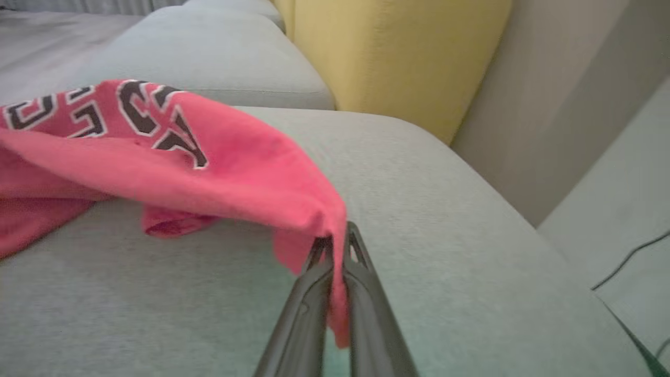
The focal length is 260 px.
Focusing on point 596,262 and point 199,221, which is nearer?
point 199,221

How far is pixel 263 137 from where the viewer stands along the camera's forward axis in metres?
0.16

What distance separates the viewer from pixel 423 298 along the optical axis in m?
0.19

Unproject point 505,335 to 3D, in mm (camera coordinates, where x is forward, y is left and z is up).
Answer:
(181, -121, -90)

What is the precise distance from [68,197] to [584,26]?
2.371 ft

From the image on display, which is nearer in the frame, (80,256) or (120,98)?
(80,256)

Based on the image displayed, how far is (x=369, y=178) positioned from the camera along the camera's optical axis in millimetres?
286

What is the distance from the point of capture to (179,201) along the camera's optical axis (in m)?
0.14

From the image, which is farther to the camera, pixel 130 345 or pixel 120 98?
pixel 120 98

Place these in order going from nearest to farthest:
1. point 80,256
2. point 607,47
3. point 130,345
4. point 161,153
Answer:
point 130,345 → point 80,256 → point 161,153 → point 607,47

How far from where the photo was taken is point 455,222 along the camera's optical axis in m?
0.26

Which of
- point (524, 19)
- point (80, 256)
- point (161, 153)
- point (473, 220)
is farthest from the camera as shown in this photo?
point (524, 19)

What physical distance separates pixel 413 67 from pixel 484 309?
513 mm

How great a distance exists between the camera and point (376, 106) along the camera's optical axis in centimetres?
58.5

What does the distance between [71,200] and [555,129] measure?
2.378 feet

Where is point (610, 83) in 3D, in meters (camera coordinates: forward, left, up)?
(0.463, -0.527, 0.241)

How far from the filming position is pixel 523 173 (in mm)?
572

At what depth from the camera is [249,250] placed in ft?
0.62

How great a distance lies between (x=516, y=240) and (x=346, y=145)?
21.9 centimetres

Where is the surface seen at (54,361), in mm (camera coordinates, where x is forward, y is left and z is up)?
(122, 144, -78)

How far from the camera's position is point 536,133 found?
510 mm

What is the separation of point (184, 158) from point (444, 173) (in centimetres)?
29.5

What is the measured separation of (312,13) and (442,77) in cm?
50.7
